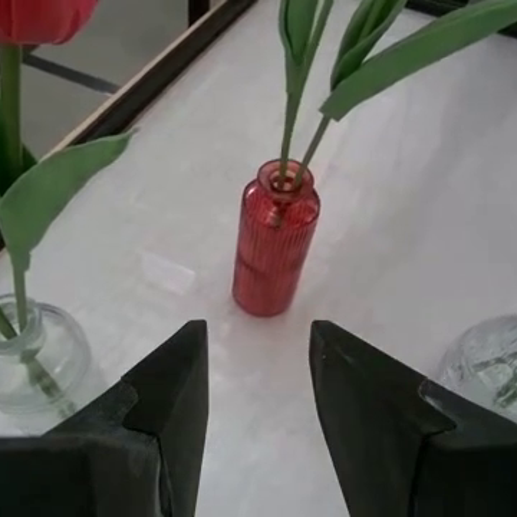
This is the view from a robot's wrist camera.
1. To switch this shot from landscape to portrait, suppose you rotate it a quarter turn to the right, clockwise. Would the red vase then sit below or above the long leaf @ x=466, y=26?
Above.
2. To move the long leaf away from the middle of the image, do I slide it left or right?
Right.
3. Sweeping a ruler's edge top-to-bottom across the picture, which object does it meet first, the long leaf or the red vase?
The long leaf.
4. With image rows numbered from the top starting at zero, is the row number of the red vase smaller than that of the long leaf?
No.
